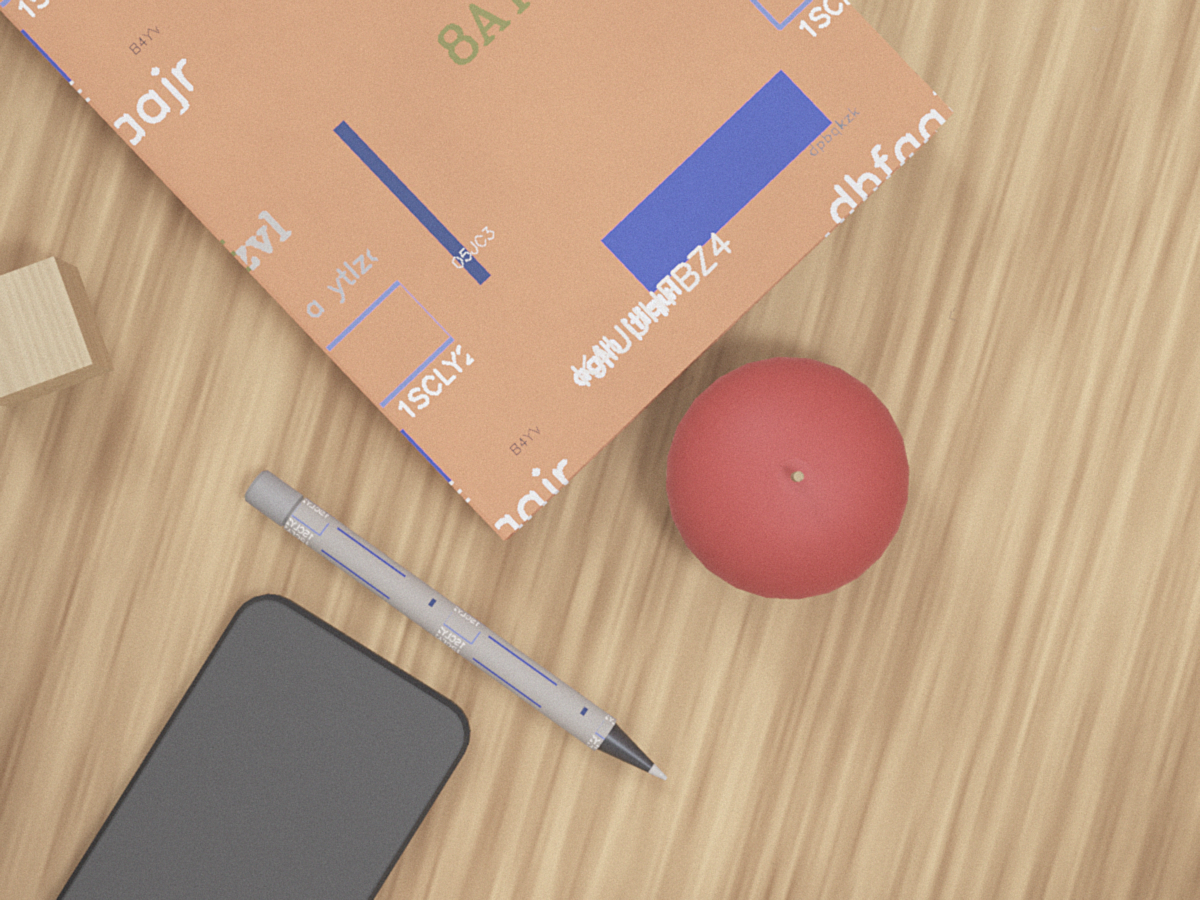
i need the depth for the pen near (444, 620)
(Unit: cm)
67.7 cm
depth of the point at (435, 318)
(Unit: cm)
65.5 cm
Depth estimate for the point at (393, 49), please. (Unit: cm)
65.6 cm
